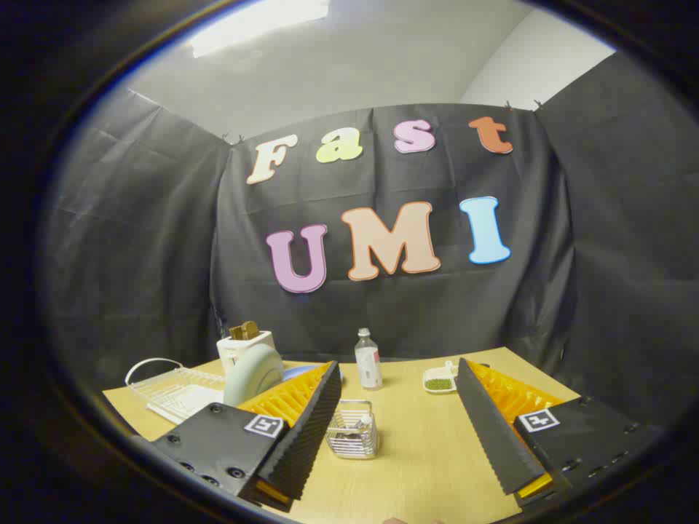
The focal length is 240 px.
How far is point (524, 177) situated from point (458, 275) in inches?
23.50

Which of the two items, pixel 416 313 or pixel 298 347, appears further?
pixel 298 347

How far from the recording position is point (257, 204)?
112.1 centimetres

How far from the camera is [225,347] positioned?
22.90 inches

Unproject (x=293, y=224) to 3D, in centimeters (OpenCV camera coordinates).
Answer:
(-25.4, -19.0, 104.2)

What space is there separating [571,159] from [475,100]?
99.3cm

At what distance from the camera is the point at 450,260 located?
0.829 metres

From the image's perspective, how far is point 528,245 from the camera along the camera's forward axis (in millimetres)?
708

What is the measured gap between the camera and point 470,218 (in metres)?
0.826

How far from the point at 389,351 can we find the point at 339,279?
0.382m

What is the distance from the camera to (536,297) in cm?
68.1

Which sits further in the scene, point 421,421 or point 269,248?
point 269,248

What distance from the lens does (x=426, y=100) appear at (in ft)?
4.141

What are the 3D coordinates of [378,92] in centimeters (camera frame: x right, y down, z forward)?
(11.5, -140.4, 129.8)

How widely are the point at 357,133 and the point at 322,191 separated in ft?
1.318

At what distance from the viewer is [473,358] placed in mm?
629

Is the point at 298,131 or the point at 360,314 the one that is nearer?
the point at 360,314

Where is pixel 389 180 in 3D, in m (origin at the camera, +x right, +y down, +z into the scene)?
(0.157, -0.397, 0.951)

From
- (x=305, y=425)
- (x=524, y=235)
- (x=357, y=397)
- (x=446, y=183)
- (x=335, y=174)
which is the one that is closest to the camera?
(x=305, y=425)

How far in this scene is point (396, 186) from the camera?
93.8cm

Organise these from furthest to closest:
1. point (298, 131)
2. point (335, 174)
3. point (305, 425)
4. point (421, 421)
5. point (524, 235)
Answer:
point (298, 131), point (335, 174), point (524, 235), point (421, 421), point (305, 425)

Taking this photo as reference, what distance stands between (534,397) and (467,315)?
0.802 meters

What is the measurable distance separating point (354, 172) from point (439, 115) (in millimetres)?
582
